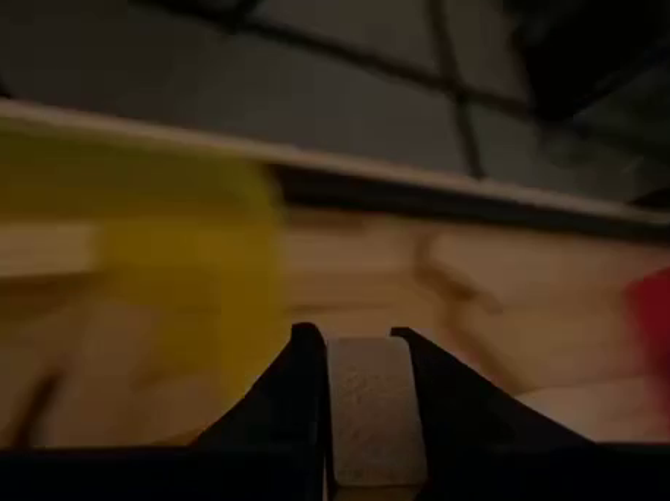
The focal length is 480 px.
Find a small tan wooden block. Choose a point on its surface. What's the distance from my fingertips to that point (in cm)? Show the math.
Where the fingertips would meet: at (362, 351), depth ≈ 11.0 cm
Small tan wooden block: at (378, 448), depth ≈ 7.6 cm
Ahead = object depth - fingertip depth = 7.6 - 11.0 = -3.4 cm
Right of the fingertips ≈ 0.0 cm
Down from the fingertips ≈ 1.0 cm
Distance = √(ahead² + right² + down²) = √((-3.4)² + 0.0² + 1.0²) = 3.5 cm
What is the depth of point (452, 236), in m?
0.359
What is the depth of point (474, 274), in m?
0.357
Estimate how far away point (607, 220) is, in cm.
46.7
